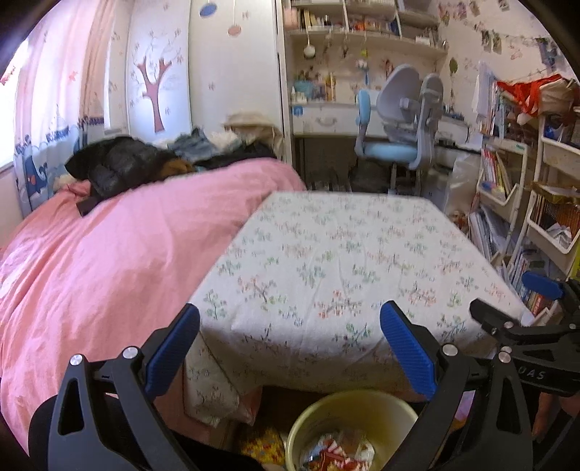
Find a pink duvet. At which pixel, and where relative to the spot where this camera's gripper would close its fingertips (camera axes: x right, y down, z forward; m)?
(109,254), offset (-0.308, -0.016, 0.157)

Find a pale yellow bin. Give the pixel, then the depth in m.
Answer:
(319, 413), 0.295 m

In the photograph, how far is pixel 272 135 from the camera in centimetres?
111.7

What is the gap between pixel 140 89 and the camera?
3.550ft

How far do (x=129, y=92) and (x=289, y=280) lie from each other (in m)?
1.919

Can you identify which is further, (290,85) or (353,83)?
(353,83)

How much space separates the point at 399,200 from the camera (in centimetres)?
58.0

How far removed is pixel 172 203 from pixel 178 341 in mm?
476

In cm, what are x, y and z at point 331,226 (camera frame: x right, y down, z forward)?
(8.5, -3.5, 45.3)

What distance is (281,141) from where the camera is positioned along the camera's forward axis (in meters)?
1.168

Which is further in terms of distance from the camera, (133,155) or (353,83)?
(353,83)

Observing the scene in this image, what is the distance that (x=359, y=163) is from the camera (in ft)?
5.331

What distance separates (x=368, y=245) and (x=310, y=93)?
4.537 feet

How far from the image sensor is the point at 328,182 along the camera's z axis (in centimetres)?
165.2

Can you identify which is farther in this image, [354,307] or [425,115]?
[425,115]

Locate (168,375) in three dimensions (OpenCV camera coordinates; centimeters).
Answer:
(-4.8, 5.2, 6.7)

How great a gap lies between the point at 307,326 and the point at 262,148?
1.109 m

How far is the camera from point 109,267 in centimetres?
25.6

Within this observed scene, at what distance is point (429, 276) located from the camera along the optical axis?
0.286 m
